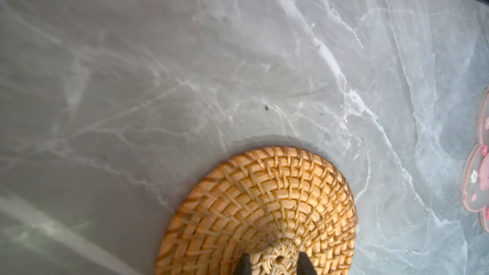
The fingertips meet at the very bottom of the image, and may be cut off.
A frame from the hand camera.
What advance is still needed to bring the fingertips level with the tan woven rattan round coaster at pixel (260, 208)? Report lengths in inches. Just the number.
0.5

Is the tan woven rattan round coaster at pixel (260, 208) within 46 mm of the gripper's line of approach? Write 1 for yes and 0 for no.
1

